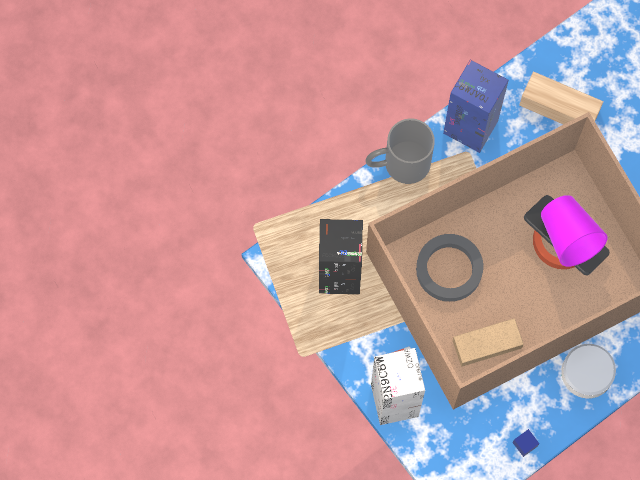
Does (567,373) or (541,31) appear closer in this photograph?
(567,373)

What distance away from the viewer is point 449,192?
3.175 meters

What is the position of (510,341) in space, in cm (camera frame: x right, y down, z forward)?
(30.9, 16.4, 321.1)

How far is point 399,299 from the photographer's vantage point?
10.480 ft

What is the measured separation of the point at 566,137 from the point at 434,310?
35.5 cm

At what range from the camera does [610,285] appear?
3.268 meters

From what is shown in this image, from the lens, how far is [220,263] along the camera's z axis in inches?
162.67

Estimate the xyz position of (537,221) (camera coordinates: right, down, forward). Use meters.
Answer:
(0.356, -0.030, 3.242)

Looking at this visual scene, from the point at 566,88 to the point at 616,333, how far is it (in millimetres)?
418

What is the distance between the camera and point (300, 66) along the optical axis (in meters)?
4.252

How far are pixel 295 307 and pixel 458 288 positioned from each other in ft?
0.884

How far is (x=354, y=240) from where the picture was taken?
3.081 m

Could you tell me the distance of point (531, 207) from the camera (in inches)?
130.11

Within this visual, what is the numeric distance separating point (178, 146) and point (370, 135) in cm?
40.8

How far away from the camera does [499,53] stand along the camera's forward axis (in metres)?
4.259

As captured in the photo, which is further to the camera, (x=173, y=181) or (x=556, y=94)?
(x=173, y=181)

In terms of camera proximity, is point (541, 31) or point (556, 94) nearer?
point (556, 94)
